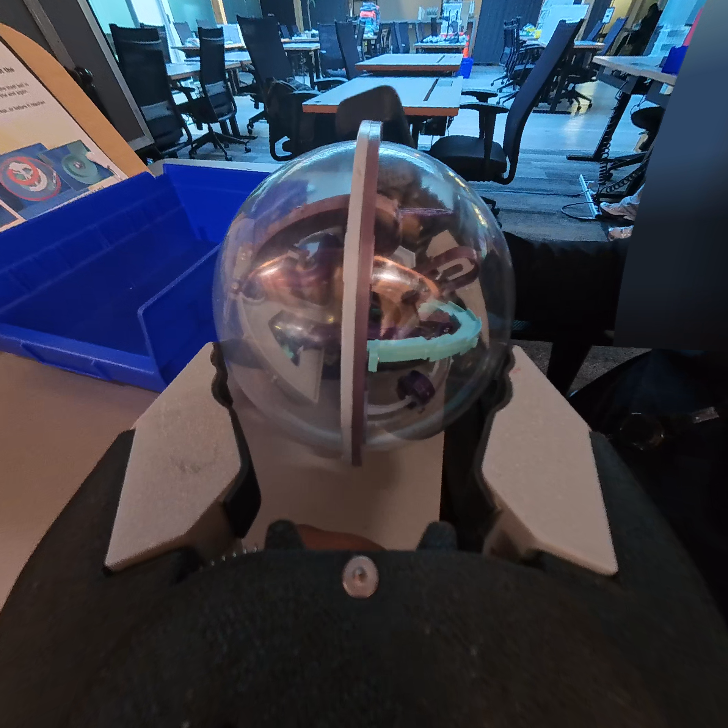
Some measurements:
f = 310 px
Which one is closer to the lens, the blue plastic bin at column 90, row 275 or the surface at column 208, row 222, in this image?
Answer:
blue plastic bin at column 90, row 275
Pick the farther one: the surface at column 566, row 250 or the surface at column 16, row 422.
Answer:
surface at column 566, row 250
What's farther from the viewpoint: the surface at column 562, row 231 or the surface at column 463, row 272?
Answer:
surface at column 562, row 231
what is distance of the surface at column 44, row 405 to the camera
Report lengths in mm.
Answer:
275
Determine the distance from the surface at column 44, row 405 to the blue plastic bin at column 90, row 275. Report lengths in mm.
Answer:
159
